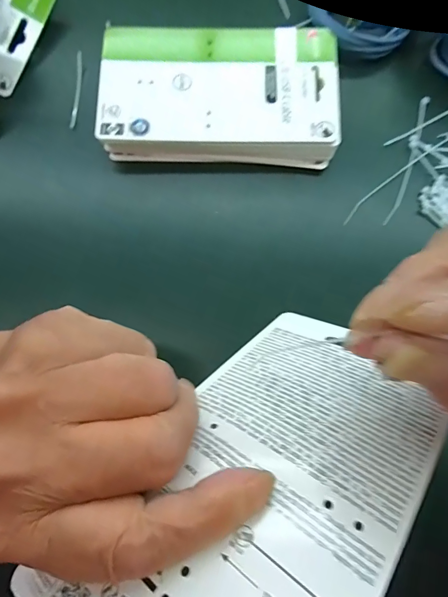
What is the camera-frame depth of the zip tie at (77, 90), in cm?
31.6
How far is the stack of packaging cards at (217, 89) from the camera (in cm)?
30.1
